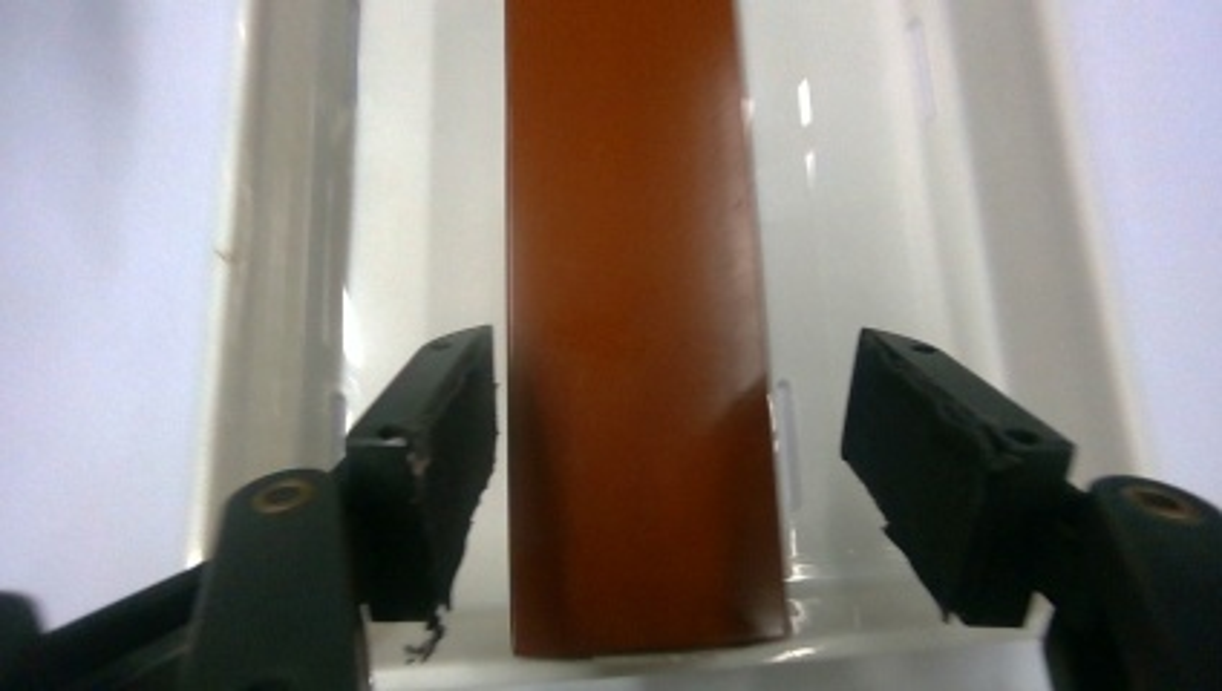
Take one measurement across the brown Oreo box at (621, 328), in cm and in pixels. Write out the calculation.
Physical size ≈ 4.8 cm
Endpoints: (507, 330), (763, 326)
Apparent size = sqrt((763 - 507)^2 + (330 - 326)^2) = 256 px
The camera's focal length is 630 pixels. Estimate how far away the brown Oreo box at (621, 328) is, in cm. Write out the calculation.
Distance from the camera = focal length * physical size / apparent size = 630 * 4.8 / 256 = 11.8 cm
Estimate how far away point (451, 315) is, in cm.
16.9
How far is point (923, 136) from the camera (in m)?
0.20
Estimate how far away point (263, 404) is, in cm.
14.0
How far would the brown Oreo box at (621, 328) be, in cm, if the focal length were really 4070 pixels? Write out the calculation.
Distance from the camera = focal length * physical size / apparent size = 4070 * 4.8 / 256 = 76.3 cm
